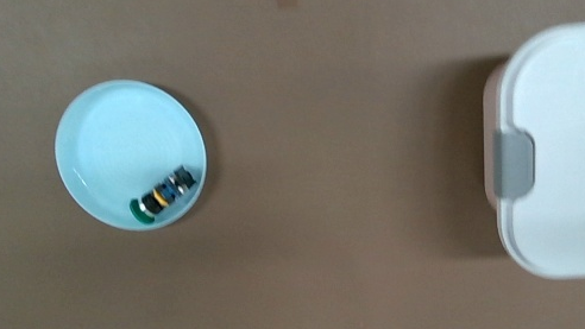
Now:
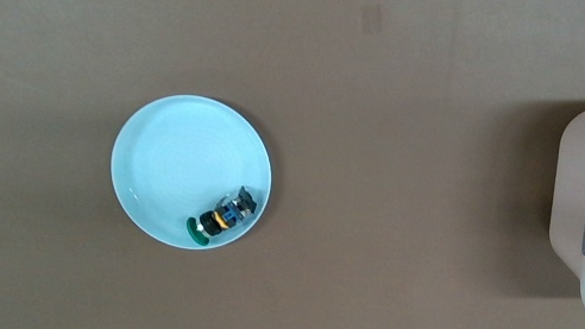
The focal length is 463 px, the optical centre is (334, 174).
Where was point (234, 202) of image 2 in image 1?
[171, 179]
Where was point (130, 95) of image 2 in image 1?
[69, 86]
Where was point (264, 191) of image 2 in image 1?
[201, 168]
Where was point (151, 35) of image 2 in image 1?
[83, 27]
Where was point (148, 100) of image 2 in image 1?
[86, 89]
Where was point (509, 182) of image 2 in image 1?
[440, 142]
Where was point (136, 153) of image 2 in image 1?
[79, 141]
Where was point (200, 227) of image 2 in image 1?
[142, 207]
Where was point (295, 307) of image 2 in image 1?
[245, 282]
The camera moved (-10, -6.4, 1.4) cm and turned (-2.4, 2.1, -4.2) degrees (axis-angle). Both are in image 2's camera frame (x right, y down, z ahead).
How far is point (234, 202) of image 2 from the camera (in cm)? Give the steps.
Same point in image 1: (171, 179)
Lens distortion: small
With the camera's turn undone = (171, 179) rotated by (2.4, -2.1, 4.2) degrees = (152, 147)
Parallax in x = 152 − 234 = -82 px
Pixels from centre = 152 − 334 = -182 px
Depth = (focal length × move right − pixels from centre × move ahead) / parallax = (463 × (-10) − (-182) × 1.4) / (-82) = (-4630 − (-254.8)) / (-82) = -4375.2 / (-82) = 53.4 cm
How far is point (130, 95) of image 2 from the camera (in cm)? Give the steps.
Same point in image 1: (69, 86)
Lens distortion: small
With the camera's turn undone = (69, 86) rotated by (2.4, -2.1, 4.2) degrees = (51, 43)
Parallax in x = 51 − 130 = -79 px
Pixels from centre = 51 − 334 = -283 px
Depth = (focal length × move right − pixels from centre × move ahead) / parallax = (463 × (-10) − (-283) × 1.4) / (-79) = (-4630 − (-396.2)) / (-79) = -4233.8 / (-79) = 53.6 cm
